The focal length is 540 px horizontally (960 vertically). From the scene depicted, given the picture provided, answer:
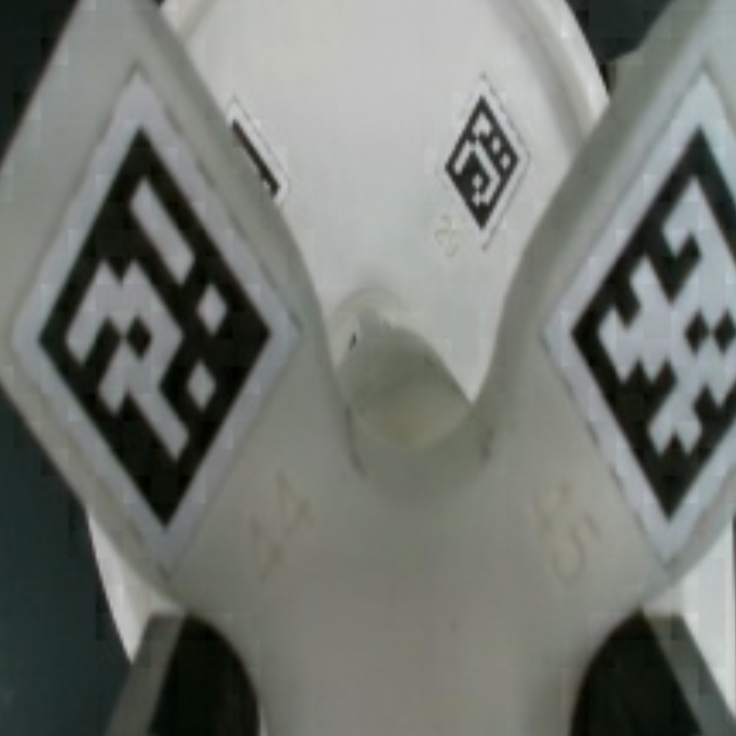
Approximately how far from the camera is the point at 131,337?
2.40 inches

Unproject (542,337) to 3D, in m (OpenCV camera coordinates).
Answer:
(0.020, -0.002, 0.062)

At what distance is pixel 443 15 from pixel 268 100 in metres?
0.06

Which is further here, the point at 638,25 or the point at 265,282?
the point at 638,25

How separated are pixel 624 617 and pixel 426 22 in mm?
150

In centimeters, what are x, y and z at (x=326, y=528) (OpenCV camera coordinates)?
(-0.5, 1.2, 6.9)

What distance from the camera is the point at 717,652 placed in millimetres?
203

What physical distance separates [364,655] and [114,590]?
15.8 cm

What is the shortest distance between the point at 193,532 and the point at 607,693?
0.05 metres

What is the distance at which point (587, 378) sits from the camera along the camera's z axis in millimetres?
63

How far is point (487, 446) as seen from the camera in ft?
0.22

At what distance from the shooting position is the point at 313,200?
0.641ft

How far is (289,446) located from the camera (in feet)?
0.22

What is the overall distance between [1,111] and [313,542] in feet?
0.58

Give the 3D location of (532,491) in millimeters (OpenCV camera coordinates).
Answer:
(20, 9, 67)

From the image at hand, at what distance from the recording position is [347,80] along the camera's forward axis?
192 millimetres

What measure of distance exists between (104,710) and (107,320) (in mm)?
184

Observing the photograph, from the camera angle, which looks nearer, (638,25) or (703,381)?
(703,381)

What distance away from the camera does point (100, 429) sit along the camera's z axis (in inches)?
2.48

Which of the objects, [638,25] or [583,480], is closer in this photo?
[583,480]

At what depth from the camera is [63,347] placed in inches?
2.39
